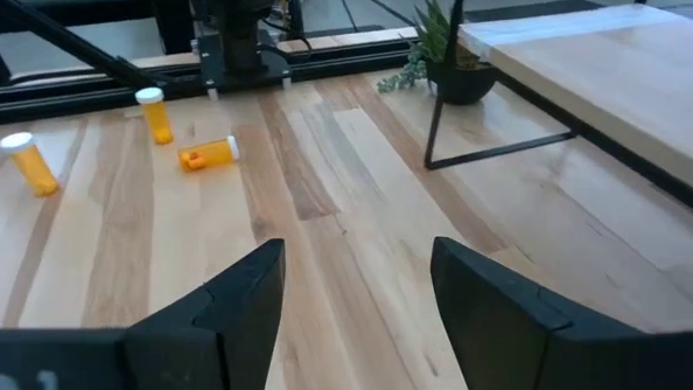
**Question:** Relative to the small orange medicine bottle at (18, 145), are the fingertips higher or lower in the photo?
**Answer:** lower

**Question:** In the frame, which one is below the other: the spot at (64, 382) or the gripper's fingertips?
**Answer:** the spot at (64, 382)

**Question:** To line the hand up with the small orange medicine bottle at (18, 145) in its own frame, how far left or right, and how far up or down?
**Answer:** 0.295 metres left, then 0.027 metres down

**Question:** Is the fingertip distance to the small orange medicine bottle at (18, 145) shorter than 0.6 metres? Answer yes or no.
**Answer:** yes

